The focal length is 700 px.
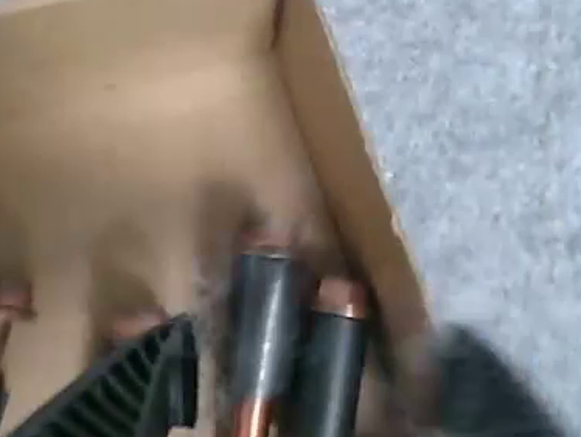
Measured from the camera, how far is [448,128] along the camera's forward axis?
0.212 metres

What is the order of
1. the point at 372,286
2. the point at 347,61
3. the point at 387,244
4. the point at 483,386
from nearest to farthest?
the point at 483,386, the point at 387,244, the point at 372,286, the point at 347,61

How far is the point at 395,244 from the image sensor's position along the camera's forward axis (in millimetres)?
158

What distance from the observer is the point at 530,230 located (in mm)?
208

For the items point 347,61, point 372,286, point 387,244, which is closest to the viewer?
point 387,244

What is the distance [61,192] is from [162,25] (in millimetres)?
57

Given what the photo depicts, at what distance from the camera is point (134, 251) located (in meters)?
0.194

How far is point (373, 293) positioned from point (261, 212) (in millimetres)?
39

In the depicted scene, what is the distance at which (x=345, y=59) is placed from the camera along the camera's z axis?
21.3cm

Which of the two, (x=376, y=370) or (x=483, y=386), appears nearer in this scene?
(x=483, y=386)

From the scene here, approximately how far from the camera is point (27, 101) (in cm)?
18.6

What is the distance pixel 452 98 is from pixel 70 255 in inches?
4.78

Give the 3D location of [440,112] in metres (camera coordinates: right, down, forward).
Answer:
(0.045, -0.032, 0.213)

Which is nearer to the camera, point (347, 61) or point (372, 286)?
point (372, 286)

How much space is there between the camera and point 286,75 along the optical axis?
0.660ft

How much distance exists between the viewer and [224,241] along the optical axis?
0.196 metres

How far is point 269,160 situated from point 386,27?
0.057 m

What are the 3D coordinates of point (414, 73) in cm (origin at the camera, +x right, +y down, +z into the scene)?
(3.7, -4.4, 21.4)

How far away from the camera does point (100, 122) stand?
19.9 cm

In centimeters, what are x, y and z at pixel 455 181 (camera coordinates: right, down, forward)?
(4.9, -1.1, 20.9)

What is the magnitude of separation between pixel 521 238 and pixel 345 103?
79mm

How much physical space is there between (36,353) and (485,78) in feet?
0.501
